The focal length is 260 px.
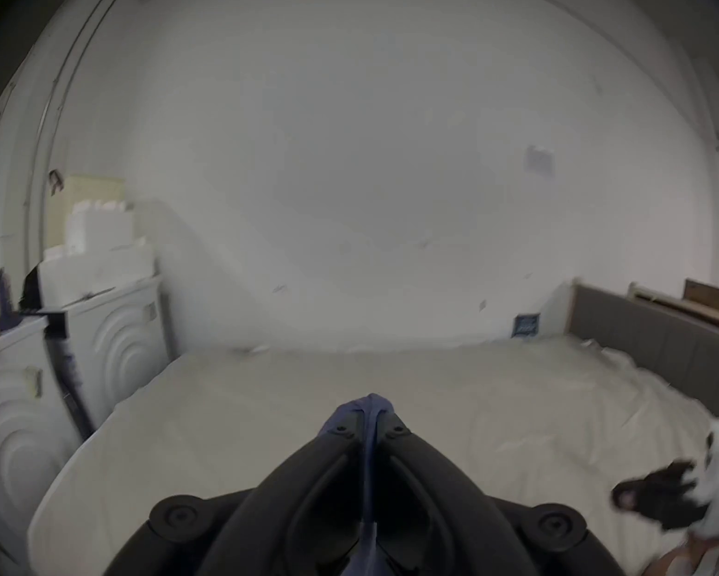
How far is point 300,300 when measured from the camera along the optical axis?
3.827 feet

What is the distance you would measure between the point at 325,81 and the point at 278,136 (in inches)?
14.01

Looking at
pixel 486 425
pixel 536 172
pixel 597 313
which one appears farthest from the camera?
pixel 536 172

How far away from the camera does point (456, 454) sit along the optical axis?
0.493 m

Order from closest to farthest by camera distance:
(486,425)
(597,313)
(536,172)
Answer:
(486,425) → (597,313) → (536,172)

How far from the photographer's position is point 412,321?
120.8 centimetres

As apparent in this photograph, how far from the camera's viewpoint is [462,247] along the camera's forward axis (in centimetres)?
116.5

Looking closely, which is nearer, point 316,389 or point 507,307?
point 316,389

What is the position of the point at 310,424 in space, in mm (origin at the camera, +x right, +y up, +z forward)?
(-131, -352, 612)

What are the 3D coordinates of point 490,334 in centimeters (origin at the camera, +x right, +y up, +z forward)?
(68.7, -24.1, 124.7)

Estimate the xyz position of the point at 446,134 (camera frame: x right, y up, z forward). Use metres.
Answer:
(0.398, 0.734, 1.066)

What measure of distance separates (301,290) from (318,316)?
14.1cm

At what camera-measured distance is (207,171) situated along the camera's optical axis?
104.6 centimetres

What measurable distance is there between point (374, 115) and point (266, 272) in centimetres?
86.5

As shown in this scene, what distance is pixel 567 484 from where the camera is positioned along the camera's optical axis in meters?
0.331

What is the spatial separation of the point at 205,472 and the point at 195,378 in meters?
0.447

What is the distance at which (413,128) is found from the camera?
1059mm

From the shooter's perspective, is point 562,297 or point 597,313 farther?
point 562,297

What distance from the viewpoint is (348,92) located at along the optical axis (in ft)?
3.320

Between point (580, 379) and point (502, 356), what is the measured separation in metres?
0.353

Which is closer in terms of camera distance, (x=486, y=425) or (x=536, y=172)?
(x=486, y=425)

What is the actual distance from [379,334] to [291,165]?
87.1 cm

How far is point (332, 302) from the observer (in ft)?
3.855
